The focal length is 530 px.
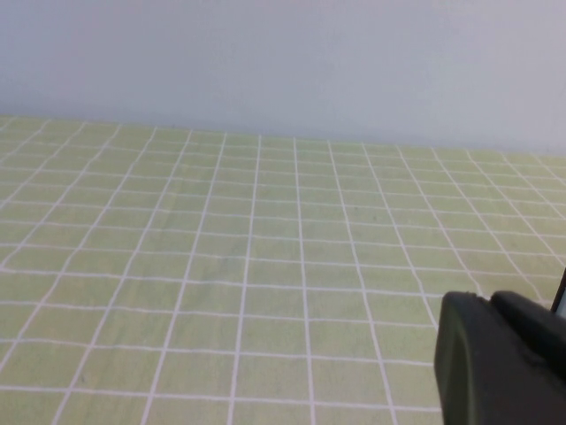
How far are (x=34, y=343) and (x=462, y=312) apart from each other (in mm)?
312

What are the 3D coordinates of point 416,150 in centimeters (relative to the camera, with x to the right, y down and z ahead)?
(19.0, -9.6, 74.0)

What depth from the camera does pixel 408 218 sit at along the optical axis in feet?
1.789

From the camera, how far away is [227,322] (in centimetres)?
37.4

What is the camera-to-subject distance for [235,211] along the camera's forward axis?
527mm

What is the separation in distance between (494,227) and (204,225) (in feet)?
0.953

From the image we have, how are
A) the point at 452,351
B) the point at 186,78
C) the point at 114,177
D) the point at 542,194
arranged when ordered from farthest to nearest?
the point at 186,78 → the point at 542,194 → the point at 114,177 → the point at 452,351

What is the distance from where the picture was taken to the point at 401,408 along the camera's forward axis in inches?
12.41

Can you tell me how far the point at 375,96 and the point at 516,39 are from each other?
189 mm

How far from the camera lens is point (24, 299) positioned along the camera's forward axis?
37.8cm

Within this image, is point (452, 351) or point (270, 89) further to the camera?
point (270, 89)

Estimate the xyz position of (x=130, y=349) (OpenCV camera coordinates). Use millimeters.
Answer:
(-95, 83, 342)

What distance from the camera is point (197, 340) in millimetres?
354

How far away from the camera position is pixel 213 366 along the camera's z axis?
1.097 feet

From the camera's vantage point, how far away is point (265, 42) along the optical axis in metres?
0.677

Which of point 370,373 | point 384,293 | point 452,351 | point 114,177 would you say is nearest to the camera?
point 452,351

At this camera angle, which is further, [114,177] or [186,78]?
[186,78]

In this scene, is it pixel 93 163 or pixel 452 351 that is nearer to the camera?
pixel 452 351

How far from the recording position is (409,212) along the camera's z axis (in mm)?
556

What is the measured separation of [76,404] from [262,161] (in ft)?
1.321

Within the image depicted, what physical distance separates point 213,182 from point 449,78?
1.164ft

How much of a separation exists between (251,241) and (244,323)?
116mm

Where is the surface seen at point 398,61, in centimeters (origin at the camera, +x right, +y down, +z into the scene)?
(15.4, -20.6, 69.7)
